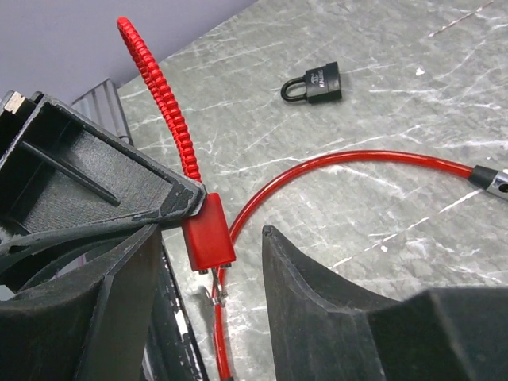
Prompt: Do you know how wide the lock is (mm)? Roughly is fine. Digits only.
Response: 49

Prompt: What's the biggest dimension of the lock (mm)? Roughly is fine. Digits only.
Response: 89

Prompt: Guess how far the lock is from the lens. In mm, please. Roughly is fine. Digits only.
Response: 497

